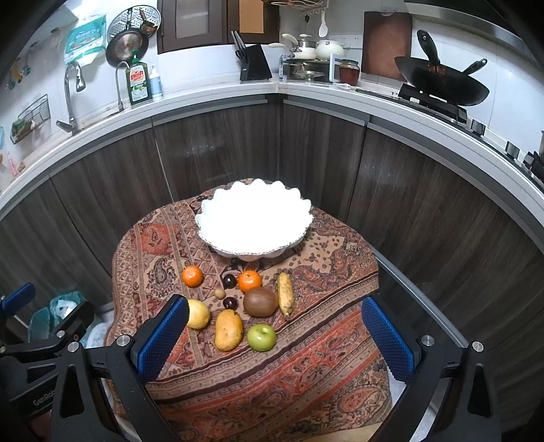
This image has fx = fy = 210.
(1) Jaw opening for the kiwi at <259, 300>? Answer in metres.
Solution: Roughly 0.062m.
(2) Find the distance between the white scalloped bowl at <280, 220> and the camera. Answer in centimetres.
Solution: Roughly 55.2cm.
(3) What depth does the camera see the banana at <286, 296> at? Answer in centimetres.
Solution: Roughly 37.8cm.
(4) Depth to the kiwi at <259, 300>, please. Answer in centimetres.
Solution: Roughly 35.2cm.
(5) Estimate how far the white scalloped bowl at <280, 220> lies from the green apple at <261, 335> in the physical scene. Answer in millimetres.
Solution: Roughly 317mm.
